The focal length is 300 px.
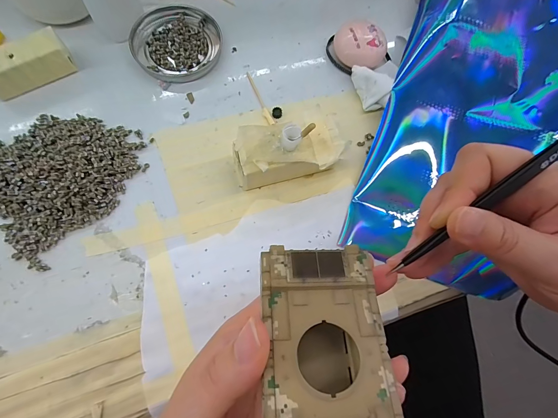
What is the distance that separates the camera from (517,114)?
0.846 ft

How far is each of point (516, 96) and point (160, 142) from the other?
312 mm

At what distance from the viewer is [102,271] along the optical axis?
214 mm

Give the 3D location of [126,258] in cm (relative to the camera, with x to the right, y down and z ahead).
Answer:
(-11.2, 3.6, 21.8)

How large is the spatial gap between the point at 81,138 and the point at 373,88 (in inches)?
9.70

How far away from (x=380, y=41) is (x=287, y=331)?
0.266 meters

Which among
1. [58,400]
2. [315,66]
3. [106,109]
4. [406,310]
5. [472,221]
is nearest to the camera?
[472,221]

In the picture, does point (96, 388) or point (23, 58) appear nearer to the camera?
point (96, 388)

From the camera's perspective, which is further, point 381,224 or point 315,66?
point 315,66

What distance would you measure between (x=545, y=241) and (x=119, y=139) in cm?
28.0

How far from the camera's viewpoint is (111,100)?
25.3cm

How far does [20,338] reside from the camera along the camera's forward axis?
198mm

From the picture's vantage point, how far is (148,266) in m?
0.217

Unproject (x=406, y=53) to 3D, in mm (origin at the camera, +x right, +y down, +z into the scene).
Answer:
(118, -144, 275)

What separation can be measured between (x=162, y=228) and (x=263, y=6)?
9.61 inches

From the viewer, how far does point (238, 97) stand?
26.6 centimetres

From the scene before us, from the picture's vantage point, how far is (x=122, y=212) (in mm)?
227

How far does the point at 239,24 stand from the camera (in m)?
0.288

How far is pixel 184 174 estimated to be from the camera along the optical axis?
239 millimetres

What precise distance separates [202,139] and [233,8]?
0.487 feet

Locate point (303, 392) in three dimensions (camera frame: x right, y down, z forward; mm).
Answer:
(9, 67, 108)

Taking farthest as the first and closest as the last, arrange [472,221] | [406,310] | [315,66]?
[315,66], [406,310], [472,221]

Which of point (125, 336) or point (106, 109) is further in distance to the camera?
point (106, 109)
